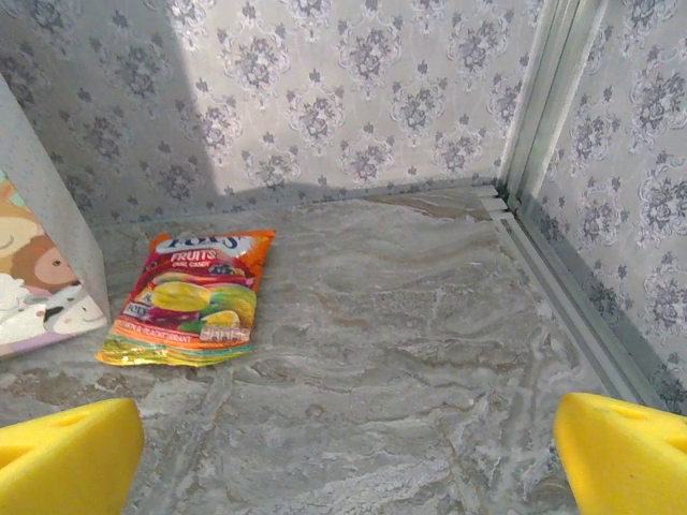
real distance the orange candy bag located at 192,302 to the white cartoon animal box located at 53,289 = 0.11 meters
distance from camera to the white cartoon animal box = 0.34 meters
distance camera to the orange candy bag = 0.37 meters
